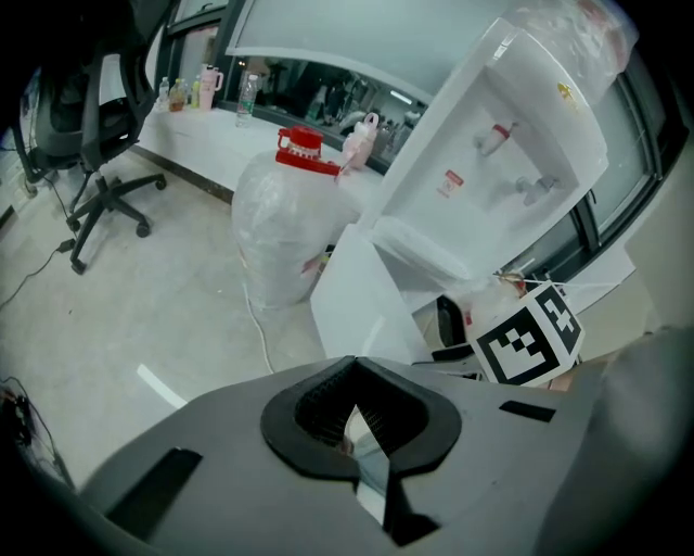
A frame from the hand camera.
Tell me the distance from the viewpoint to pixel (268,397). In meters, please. Roughly 0.054m from the viewpoint.
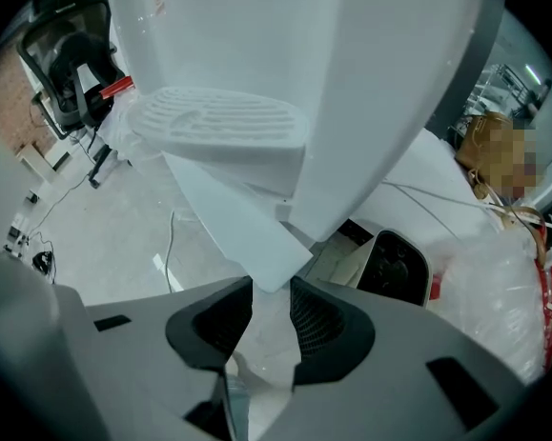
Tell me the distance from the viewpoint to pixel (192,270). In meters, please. Roughly 0.435m from the viewpoint.
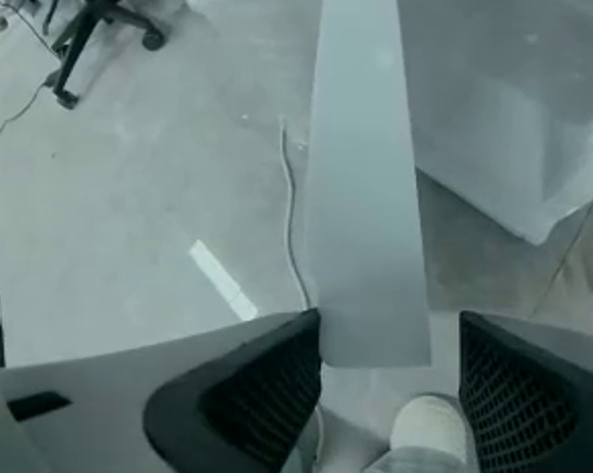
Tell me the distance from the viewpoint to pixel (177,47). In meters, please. Roughly 0.810m from the viewpoint.
